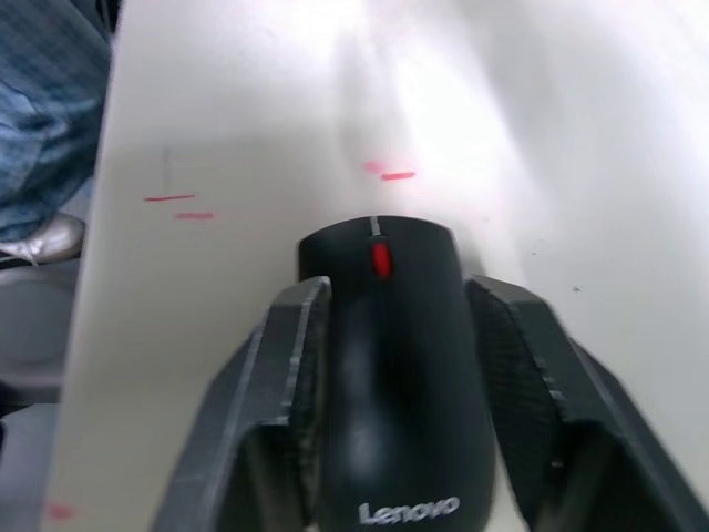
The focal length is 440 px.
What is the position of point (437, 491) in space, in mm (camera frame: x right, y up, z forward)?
(20, -58, 107)

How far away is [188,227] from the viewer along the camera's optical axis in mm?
180

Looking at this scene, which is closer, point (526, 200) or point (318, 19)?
point (526, 200)

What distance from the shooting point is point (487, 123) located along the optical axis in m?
0.20

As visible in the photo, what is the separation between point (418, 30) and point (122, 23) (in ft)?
0.53

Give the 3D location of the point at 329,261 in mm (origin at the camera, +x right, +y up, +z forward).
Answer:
(-9, 0, 142)

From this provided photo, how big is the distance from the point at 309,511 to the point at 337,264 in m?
0.08

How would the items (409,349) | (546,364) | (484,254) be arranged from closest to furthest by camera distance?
(546,364)
(409,349)
(484,254)

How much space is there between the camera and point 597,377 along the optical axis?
0.06 m

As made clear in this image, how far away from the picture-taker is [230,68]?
21.5cm

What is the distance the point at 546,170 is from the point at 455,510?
5.49 inches

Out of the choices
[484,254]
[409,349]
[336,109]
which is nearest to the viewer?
[409,349]

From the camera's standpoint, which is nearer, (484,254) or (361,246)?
(361,246)

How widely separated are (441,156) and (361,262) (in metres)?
0.08

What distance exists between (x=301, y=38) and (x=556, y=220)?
0.15 m

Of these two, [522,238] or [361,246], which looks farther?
[522,238]

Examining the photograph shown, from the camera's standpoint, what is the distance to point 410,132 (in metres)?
0.20

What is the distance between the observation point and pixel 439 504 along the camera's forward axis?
0.11 meters

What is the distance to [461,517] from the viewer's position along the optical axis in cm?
10.9

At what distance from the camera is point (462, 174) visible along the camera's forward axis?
18.5 centimetres

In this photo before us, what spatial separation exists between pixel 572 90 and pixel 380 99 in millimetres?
91

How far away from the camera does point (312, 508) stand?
0.07 m

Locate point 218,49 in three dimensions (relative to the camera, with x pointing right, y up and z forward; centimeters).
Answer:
(-7.1, 10.9, 22.1)
